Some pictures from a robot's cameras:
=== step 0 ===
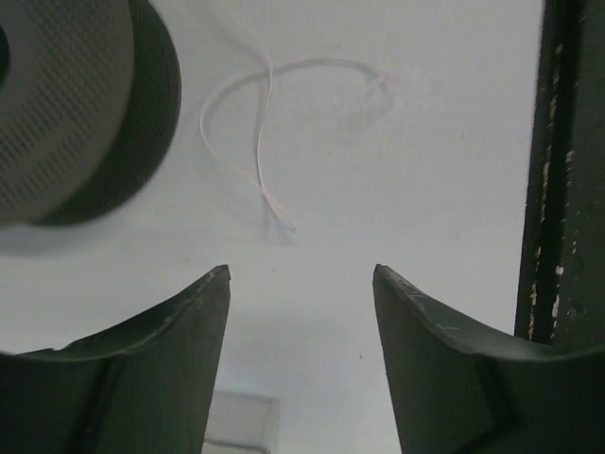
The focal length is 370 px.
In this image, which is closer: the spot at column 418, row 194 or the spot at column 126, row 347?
the spot at column 126, row 347
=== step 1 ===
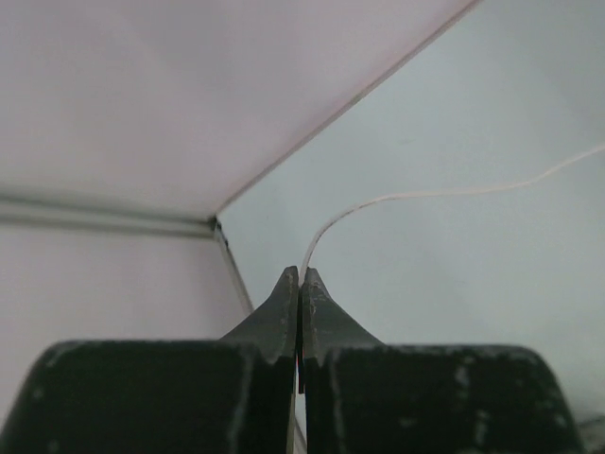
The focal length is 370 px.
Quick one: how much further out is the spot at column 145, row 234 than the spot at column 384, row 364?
45.6 cm
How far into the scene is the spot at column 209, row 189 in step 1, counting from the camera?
50.1 cm
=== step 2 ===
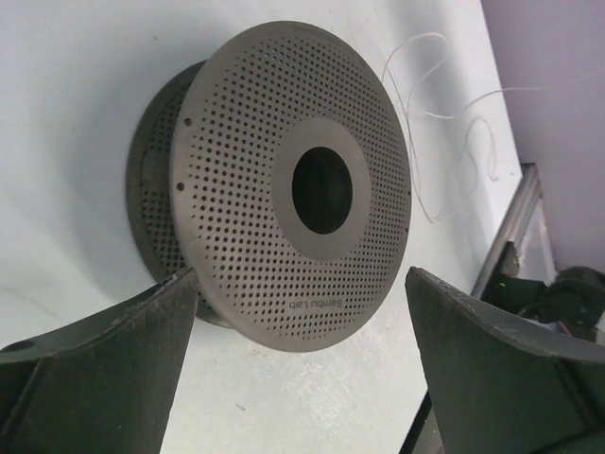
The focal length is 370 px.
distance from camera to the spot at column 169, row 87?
22.6 cm
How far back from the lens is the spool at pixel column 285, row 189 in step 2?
20.9 cm
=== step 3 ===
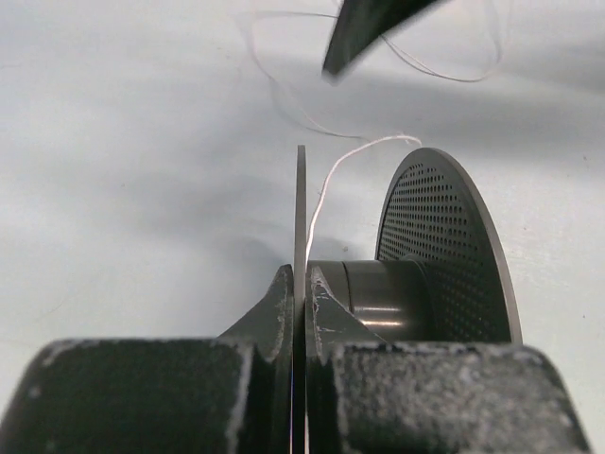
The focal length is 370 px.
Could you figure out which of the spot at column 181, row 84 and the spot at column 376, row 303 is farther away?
the spot at column 181, row 84
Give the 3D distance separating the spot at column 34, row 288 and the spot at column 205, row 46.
28.3 cm
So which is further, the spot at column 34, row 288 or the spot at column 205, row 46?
the spot at column 205, row 46
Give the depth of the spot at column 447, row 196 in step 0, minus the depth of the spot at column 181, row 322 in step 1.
-21.1 cm
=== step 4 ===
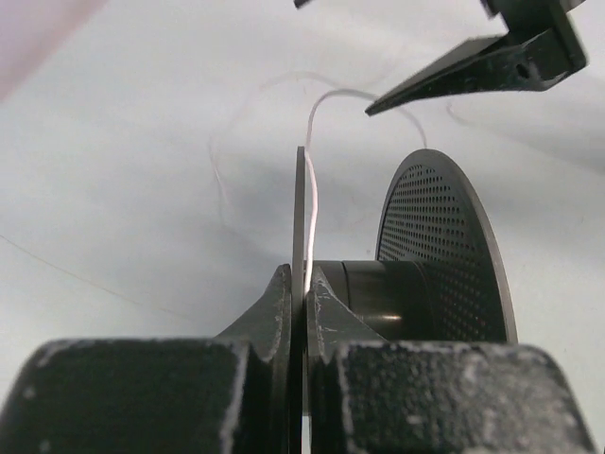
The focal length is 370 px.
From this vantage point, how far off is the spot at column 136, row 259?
35.6 cm
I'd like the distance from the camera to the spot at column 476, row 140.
42.1 cm
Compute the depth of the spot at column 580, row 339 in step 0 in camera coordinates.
24.5 cm
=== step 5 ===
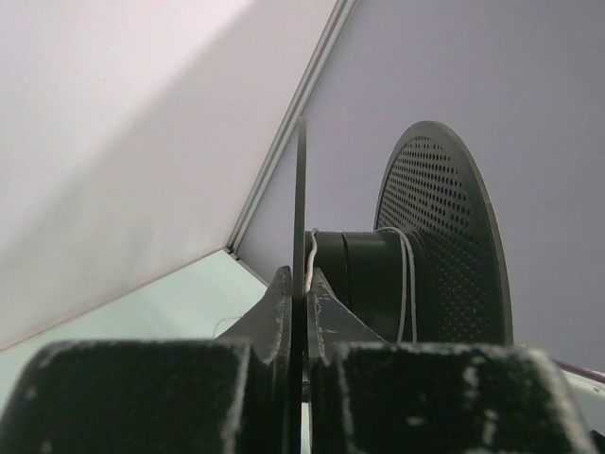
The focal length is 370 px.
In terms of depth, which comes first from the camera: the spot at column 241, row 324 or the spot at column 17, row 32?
the spot at column 241, row 324
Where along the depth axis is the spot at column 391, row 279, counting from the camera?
18.5 cm
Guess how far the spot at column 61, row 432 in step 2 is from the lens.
6.8 cm
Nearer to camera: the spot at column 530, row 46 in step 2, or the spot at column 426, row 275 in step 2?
the spot at column 426, row 275 in step 2
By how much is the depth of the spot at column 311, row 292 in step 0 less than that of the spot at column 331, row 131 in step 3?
8.7 cm
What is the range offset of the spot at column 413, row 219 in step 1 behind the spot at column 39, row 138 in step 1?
8.1 cm
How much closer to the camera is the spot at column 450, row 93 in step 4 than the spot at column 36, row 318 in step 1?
13.7 cm
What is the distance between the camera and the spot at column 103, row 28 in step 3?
39.5 cm
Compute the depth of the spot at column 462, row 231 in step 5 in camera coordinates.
14.9 cm
